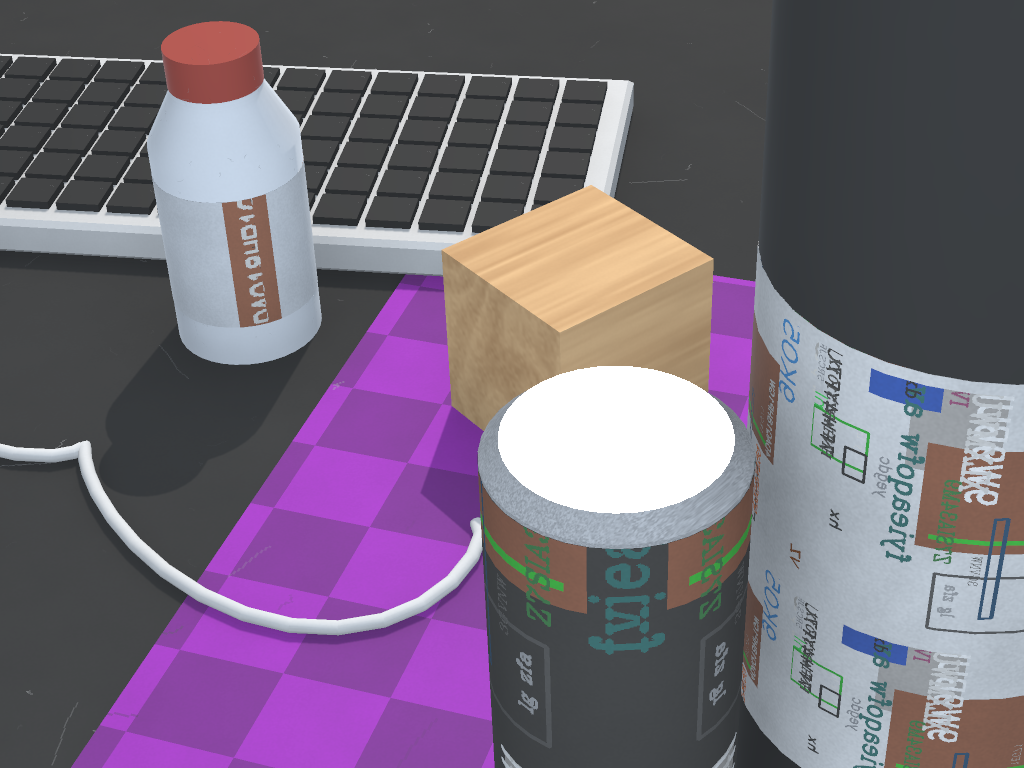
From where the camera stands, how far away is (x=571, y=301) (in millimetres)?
514

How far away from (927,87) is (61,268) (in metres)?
0.423

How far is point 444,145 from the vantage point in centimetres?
67.9

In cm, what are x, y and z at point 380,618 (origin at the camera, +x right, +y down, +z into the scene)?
(-3.6, 6.4, 49.1)

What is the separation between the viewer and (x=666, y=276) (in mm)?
522

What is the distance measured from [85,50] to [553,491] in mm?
522

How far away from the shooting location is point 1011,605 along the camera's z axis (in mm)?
349

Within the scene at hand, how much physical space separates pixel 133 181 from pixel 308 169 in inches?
2.53

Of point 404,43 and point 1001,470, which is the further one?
point 404,43

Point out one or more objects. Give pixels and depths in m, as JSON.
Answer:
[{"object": "bottle", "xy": [232, 200], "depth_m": 0.558}]

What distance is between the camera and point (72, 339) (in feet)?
2.003

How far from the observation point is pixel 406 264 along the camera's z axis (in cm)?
63.0

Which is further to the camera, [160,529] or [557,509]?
[160,529]

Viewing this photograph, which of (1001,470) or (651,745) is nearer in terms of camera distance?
(1001,470)

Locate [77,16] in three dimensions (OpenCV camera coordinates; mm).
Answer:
(-196, -166, 815)

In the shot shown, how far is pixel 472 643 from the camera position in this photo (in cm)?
48.8

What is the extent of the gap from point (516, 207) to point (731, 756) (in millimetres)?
295

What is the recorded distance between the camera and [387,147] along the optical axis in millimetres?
675
